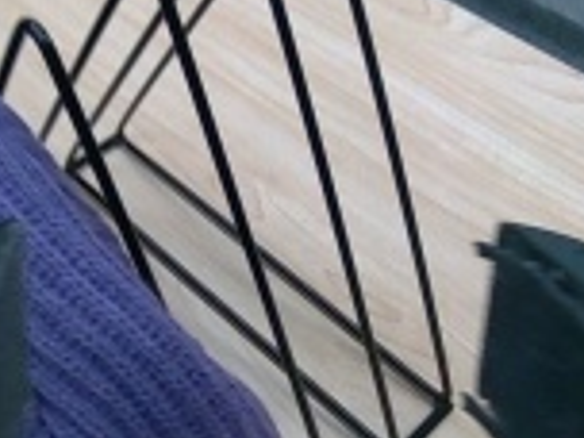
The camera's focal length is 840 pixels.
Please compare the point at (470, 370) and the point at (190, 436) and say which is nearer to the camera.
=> point at (190, 436)
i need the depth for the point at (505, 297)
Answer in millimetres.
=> 97
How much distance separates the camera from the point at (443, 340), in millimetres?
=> 340
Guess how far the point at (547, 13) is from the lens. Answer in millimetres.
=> 1408
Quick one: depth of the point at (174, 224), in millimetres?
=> 362
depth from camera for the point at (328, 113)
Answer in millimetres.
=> 413
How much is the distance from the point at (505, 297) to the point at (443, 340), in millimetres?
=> 249
